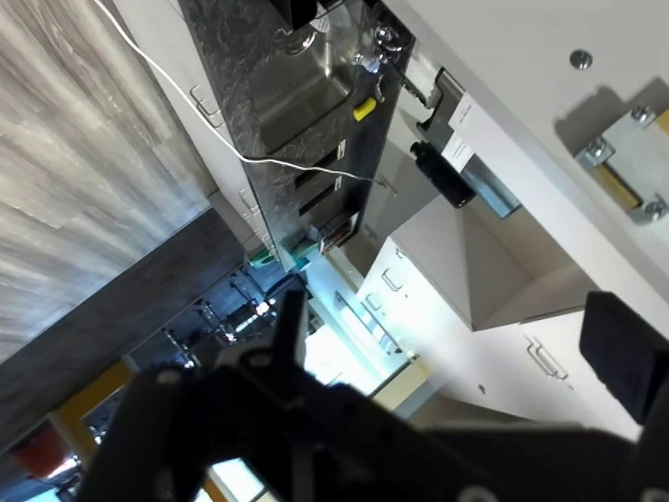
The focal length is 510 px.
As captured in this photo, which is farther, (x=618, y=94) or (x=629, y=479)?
(x=618, y=94)

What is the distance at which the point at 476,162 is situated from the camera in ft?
4.746

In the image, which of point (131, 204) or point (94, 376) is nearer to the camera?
point (131, 204)

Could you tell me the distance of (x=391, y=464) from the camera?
0.077m

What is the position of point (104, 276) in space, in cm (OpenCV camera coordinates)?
(-179.5, 19.8, 403.7)

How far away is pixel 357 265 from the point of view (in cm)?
468.5

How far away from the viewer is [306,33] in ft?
4.448

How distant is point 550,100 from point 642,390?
14.0cm

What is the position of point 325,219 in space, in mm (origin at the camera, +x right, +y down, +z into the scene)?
(-62, -211, 3393)

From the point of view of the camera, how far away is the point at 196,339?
250.87 inches

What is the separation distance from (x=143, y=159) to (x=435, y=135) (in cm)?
206.4

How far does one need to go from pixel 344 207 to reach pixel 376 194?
31.0 centimetres

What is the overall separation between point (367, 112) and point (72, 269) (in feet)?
8.210

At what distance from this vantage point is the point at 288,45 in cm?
134.4

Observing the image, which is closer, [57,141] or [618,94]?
[618,94]

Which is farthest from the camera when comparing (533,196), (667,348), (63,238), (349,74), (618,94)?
(63,238)

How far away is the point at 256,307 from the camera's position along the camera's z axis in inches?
256.42

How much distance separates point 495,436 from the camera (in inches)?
3.68

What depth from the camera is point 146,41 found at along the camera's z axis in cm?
159.5

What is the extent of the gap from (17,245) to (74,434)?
3375 millimetres

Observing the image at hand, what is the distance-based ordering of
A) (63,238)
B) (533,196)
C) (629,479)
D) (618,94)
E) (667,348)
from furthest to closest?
1. (63,238)
2. (533,196)
3. (618,94)
4. (667,348)
5. (629,479)

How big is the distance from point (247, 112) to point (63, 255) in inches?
95.72

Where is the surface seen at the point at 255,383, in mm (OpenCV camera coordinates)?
(-16, 28, 107)
